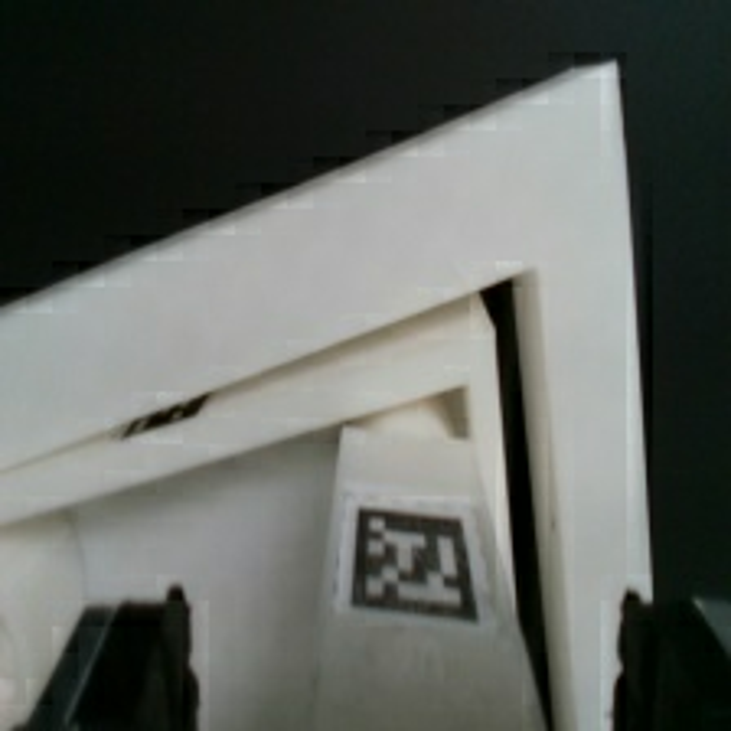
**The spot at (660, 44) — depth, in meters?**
0.130

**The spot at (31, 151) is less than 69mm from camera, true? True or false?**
False

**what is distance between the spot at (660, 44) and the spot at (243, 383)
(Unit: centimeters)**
11.4

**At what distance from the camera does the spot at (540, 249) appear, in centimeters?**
11.2

